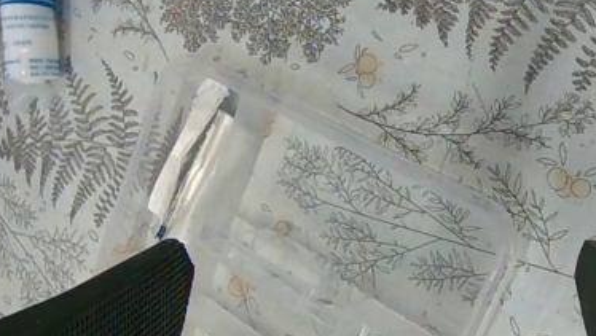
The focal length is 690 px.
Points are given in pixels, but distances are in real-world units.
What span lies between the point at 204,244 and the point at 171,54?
0.11m

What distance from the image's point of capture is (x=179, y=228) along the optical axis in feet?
1.25

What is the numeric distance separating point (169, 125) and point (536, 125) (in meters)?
0.20

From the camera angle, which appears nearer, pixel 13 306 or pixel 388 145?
pixel 388 145

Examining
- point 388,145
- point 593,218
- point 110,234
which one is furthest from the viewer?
point 110,234

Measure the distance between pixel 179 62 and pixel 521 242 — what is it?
212 millimetres

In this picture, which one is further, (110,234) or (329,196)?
(110,234)

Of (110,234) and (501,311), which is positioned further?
(110,234)

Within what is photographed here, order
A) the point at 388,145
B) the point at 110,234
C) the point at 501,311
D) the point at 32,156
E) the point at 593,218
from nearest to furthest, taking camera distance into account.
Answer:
the point at 593,218
the point at 501,311
the point at 388,145
the point at 110,234
the point at 32,156

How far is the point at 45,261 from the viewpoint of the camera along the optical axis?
451 mm

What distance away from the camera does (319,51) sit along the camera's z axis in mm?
345

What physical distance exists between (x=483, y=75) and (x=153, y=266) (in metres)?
0.21

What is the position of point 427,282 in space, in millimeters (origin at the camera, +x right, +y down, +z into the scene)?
(60, 53, 313)

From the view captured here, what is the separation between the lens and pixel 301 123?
13.62 inches

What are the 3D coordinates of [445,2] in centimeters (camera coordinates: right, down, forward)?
(6.8, -7.6, 30.9)

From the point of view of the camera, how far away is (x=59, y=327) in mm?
99

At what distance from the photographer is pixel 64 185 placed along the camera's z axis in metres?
0.44

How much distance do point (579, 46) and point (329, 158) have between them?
12.9 cm

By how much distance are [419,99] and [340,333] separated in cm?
12.1

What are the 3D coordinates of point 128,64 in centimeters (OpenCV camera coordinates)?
(-9.6, -6.0, 41.4)

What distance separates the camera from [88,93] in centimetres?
43.2

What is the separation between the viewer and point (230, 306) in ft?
1.23

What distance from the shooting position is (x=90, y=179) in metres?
0.43
